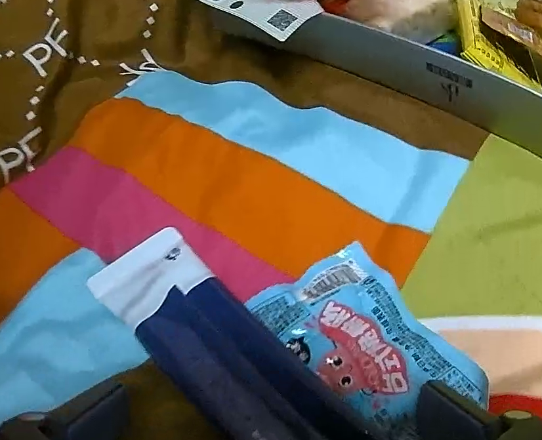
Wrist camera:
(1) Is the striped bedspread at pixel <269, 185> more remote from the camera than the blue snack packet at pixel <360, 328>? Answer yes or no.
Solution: Yes.
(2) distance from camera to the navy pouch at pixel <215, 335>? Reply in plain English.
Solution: In this image, the depth of the navy pouch at pixel <215, 335> is roughly 167 mm.
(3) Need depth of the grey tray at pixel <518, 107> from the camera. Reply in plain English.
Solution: The depth at the grey tray at pixel <518, 107> is 190 mm.
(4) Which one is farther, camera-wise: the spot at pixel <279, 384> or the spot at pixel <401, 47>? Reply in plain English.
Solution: Of the spot at pixel <279, 384> and the spot at pixel <401, 47>, the one farther from the camera is the spot at pixel <401, 47>.
